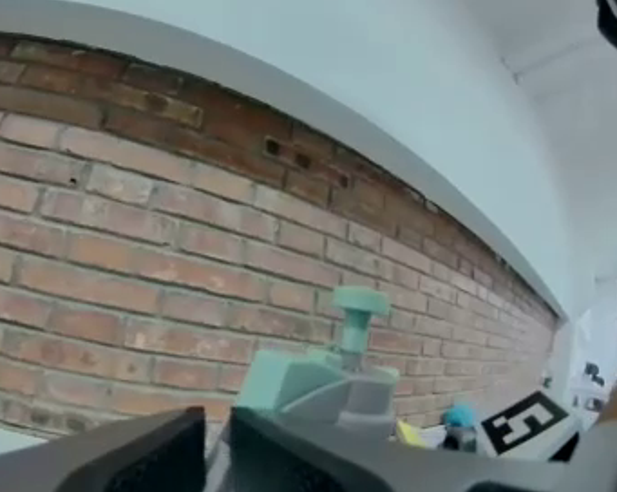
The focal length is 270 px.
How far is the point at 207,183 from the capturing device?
467mm

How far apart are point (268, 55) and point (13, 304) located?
575 millimetres

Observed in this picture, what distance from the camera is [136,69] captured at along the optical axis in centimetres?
41.0

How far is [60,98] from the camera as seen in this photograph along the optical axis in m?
0.323

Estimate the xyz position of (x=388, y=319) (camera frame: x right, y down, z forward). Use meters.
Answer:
(0.209, 0.183, 0.710)

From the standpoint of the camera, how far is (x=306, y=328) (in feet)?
1.824

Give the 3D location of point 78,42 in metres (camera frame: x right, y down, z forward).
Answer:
(-0.359, -0.378, 0.310)

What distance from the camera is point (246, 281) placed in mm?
489

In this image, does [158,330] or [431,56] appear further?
[431,56]

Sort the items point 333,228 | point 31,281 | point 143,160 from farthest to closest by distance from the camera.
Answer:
point 333,228 > point 143,160 > point 31,281

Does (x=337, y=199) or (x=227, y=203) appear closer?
(x=227, y=203)

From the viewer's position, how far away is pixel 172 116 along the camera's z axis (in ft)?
1.455

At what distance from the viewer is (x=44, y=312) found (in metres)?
0.275

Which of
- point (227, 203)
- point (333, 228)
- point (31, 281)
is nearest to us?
point (31, 281)

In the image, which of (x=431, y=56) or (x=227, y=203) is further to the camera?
(x=431, y=56)

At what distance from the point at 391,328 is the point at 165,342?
0.562 m

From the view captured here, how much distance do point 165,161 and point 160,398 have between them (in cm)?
41.7

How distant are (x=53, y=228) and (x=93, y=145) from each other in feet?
0.521

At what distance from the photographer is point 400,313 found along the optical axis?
29.30 inches

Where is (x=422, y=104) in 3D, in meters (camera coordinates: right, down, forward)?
(0.298, -0.352, 0.675)

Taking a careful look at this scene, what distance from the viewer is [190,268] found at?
42.9 cm

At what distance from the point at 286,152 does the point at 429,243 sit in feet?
1.744

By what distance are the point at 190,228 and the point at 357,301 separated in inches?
14.03
